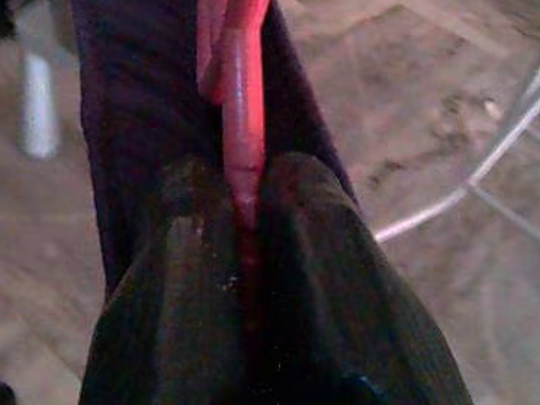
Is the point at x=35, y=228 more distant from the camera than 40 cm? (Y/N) Y
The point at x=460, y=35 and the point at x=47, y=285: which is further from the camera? the point at x=460, y=35
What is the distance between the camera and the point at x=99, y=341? approx. 6.3 cm
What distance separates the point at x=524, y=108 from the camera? approx. 91.8 cm
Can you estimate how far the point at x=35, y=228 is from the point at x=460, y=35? approx. 108.4 cm
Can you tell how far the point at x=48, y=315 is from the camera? approx. 86.8 cm
